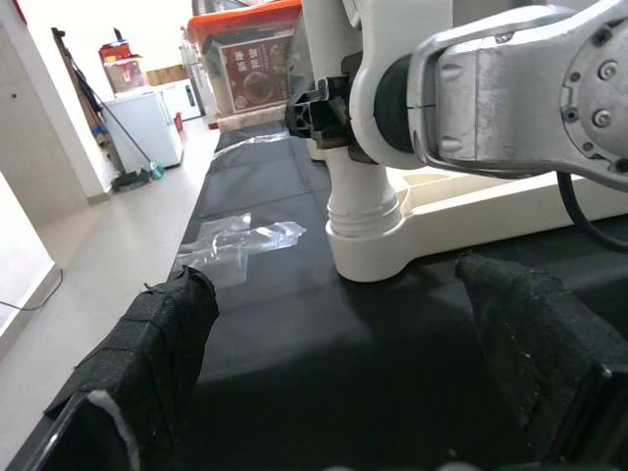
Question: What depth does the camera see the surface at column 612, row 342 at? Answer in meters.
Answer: Depth: 0.063 m.

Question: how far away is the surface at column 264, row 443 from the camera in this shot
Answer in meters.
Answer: Roughly 0.237 m.

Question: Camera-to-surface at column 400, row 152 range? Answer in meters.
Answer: Its depth is about 0.201 m.

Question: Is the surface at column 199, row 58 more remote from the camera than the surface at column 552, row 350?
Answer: Yes.

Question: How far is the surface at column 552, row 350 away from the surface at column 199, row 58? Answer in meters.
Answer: Somewhere around 1.414 m.

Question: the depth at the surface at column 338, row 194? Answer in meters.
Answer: I'd say 0.280 m.

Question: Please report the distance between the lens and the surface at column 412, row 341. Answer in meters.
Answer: I'd estimate 0.247 m.

